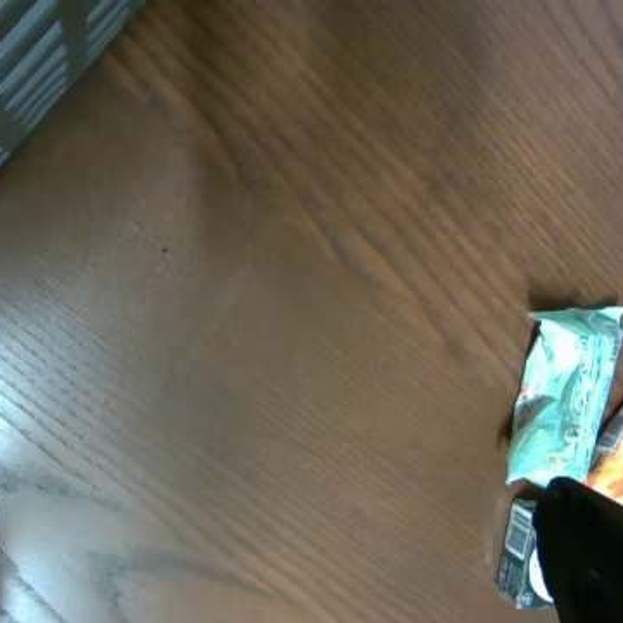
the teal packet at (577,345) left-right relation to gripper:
right
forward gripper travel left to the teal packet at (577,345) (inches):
8.5
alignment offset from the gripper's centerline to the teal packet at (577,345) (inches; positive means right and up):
7.4, -3.5
